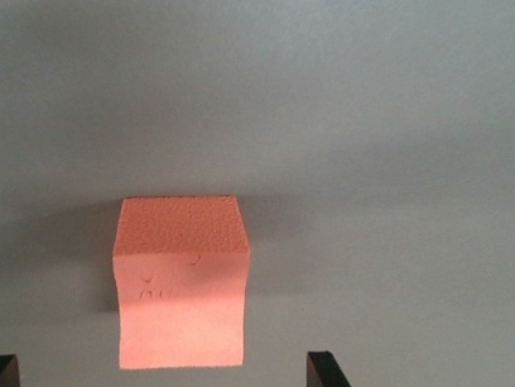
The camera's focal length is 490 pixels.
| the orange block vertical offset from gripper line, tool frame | 2.4 cm up |
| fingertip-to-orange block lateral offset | 0.5 cm to the right |
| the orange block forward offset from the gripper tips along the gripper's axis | 4.3 cm |
